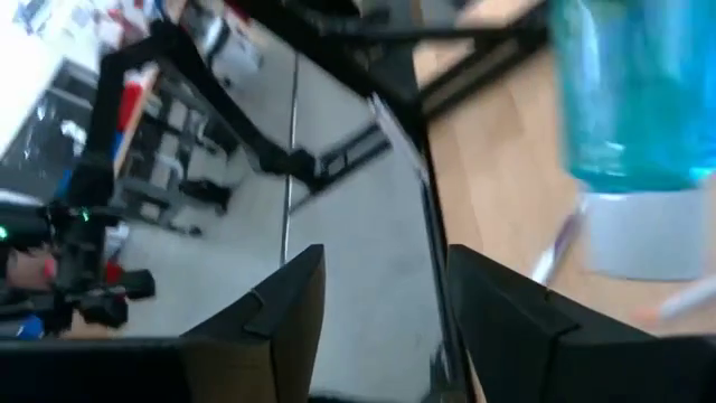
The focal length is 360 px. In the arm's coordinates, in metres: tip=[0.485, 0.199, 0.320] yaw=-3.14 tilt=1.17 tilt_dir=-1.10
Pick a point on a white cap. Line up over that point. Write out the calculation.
White cap: pixel (647, 234)
Going straight down, the gripper lands at: (666, 378)
Error right in the picture: about 0.034 m (as if seen from straight overhead; perspective puts the point's pixel left of the landing spot)
Error up in the picture: about 0.115 m
Picture right, in the arm's axes = (cos(yaw), sin(yaw)) = (cos(-3.14), sin(-3.14)) = (-1.000, -0.002)
Picture up, in the arm's axes = (-sin(yaw), cos(yaw)) = (0.002, -1.000)
Move = error right * picture right + error up * picture up = 0.034 * (-1.000, -0.002) + 0.115 * (0.002, -1.000) = (-0.034, -0.115) m
New position = tip + move = (0.485, 0.199) + (-0.034, -0.115) = (0.451, 0.084) m
Length of the move = sqrt((-0.034)^2 + (-0.115)^2) = 0.120 m
Lined up to begin with (within 0.02 m)? 0.120 >= 0.02, so no
